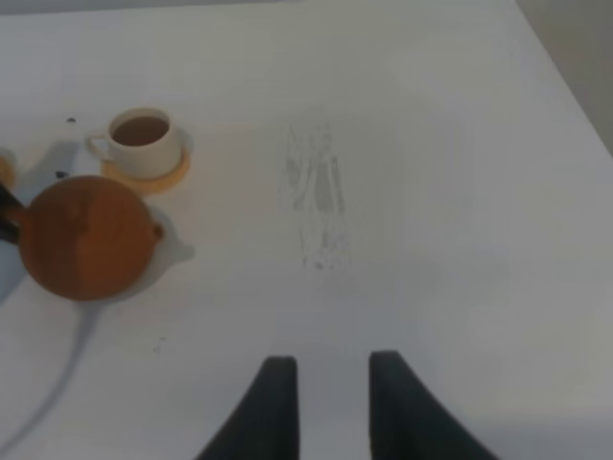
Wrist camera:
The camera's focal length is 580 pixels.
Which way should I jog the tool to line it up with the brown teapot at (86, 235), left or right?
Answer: left
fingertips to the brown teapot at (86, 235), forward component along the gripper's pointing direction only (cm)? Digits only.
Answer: 22.9
